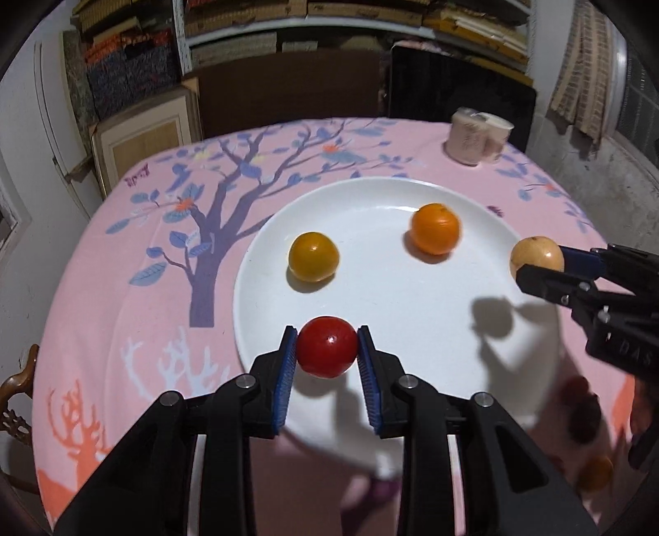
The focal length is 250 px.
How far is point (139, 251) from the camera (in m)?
0.23
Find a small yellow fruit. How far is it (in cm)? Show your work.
Position in the image: (314, 254)
Opposite edges: (288, 257), (339, 257)
Apparent span = 339 - 288 = 51 px
Real span ≈ 3.6 cm
Distance from the camera = focal length · real span / apparent span = 250 · 3.6 / 51 = 17.6 cm
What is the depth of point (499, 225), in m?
0.21
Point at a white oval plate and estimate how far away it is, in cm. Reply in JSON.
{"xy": [458, 324], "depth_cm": 17.5}
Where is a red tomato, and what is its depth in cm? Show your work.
Position in the image: (325, 350)
Opposite edges: (317, 376), (336, 317)
Apparent span = √((336 - 317)² + (376 - 317)²) = 62 px
Real span ≈ 2.9 cm
Distance from the camera = focal length · real span / apparent span = 250 · 2.9 / 62 = 11.7 cm
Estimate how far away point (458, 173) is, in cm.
33.4
